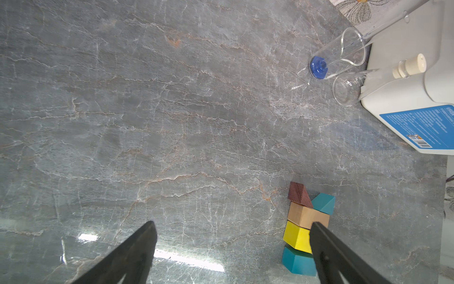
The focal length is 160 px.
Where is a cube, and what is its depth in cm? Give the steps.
Location: (303, 215)
Opposite edges: (288, 211), (327, 225)
Apparent size = √((327 − 288)² + (225 − 211)²) = 41 px
Actual size ≈ 6.4 cm
Depth = focal length × actual size ÷ apparent size = 160 × 6.4 ÷ 41 = 25.0 cm
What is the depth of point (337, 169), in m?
0.32
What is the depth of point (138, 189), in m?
0.19
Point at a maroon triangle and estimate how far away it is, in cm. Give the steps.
Location: (298, 195)
Opposite edges: (299, 203), (304, 185)
Apparent size = √((304 − 299)² + (203 − 185)²) = 19 px
Actual size ≈ 2.7 cm
Depth = focal length × actual size ÷ apparent size = 160 × 2.7 ÷ 19 = 22.7 cm
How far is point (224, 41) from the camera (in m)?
0.25
